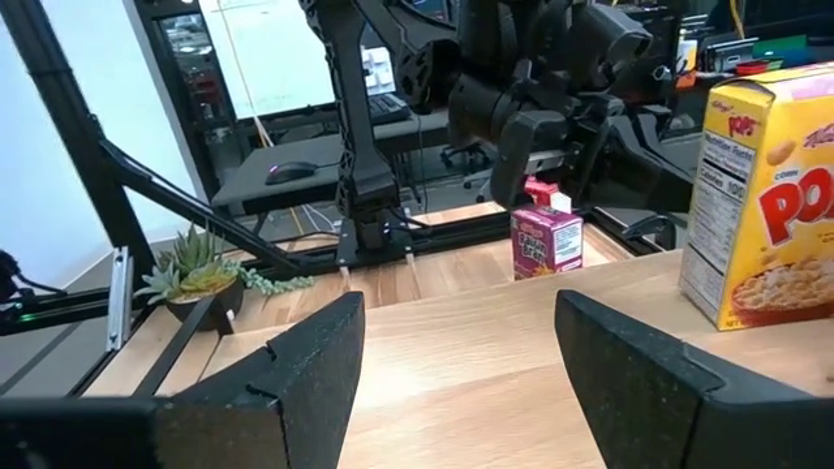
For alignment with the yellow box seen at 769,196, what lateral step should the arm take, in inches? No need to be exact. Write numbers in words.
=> five inches right
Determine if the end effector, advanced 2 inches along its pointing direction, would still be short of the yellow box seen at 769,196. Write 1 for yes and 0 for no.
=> 1
